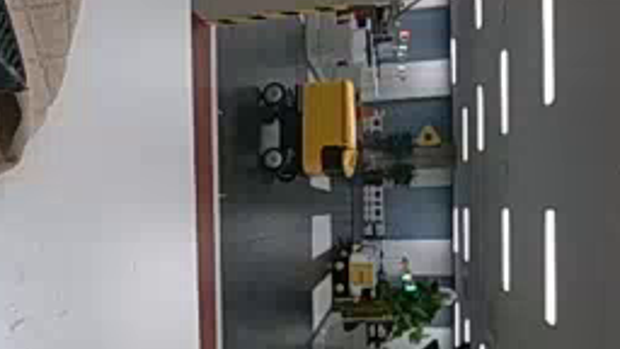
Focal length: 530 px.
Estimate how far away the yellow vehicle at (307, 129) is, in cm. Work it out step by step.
Real size ≈ 71.2 cm
Endpoints: (306, 87), (309, 176)
Size in pixels = √((309 - 306)² + (176 - 87)²) = 89 px
Distance = focal length × real size / size in pixels = 530 × 71.2 / 89 = 424.0 cm
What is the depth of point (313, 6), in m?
2.765
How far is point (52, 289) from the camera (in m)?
0.374
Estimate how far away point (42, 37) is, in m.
0.330
